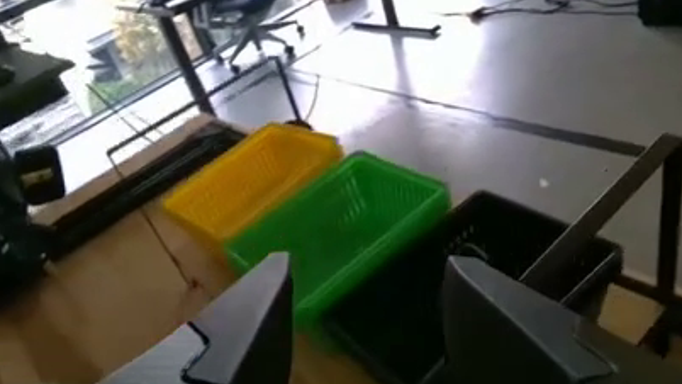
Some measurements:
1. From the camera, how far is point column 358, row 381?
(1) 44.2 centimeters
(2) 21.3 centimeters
1
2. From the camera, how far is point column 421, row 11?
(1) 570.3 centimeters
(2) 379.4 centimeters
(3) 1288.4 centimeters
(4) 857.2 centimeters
2
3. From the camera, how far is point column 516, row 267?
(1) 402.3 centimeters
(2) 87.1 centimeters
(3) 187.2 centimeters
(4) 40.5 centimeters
4
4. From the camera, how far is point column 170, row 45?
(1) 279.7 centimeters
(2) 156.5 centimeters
1
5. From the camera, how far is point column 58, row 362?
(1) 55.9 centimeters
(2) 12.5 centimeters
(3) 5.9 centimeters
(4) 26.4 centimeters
1
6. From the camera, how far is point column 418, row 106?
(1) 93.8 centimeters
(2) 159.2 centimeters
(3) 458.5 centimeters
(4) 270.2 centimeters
4
